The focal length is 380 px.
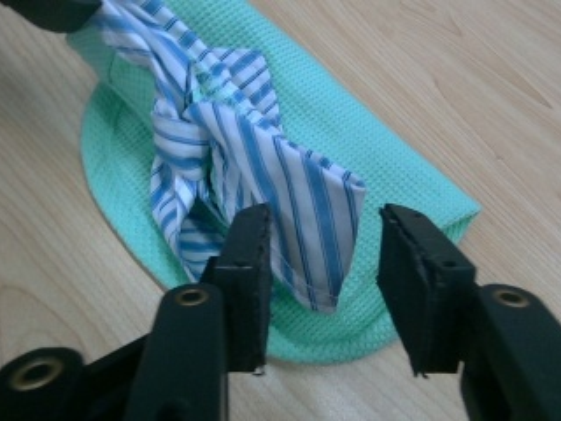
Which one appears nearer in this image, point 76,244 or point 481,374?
point 481,374

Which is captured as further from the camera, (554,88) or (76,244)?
(554,88)

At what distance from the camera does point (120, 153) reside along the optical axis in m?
0.17

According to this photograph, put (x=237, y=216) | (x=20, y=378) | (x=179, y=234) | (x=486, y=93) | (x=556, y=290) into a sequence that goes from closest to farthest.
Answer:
(x=20, y=378) < (x=237, y=216) < (x=179, y=234) < (x=556, y=290) < (x=486, y=93)

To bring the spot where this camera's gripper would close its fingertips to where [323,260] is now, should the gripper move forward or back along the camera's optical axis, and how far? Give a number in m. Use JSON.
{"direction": "back", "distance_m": 0.017}

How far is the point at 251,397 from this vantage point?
0.429 feet

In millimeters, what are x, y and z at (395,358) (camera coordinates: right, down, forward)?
(44, 57, 144)

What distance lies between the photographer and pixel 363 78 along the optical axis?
8.26 inches

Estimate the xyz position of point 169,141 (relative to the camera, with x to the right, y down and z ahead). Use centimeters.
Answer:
(-3.7, -2.3, 12.7)

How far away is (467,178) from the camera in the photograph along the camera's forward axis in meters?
0.19

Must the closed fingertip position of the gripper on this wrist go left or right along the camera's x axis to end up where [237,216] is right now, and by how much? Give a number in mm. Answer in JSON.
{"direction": "left", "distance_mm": 23}

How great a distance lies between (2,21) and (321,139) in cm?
16.9

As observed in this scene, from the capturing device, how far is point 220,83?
0.13 metres

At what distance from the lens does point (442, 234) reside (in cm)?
8.2

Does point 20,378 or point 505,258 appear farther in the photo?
point 505,258

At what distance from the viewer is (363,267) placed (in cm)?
15.2

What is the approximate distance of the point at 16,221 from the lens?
0.483 ft

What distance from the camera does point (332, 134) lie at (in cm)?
17.0

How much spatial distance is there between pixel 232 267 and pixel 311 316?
0.261 ft

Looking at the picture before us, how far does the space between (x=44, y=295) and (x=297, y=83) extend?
0.429 ft

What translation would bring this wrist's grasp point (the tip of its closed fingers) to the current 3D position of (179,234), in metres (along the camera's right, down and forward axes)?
(-0.047, 0.002, 0.020)

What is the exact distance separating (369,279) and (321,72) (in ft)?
0.32

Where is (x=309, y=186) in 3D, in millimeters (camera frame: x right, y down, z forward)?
(7, -5, 88)

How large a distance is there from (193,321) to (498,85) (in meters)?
0.24

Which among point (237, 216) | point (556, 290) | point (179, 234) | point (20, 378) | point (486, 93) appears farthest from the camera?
point (486, 93)

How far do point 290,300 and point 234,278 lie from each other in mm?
73

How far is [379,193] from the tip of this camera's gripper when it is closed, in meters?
0.06
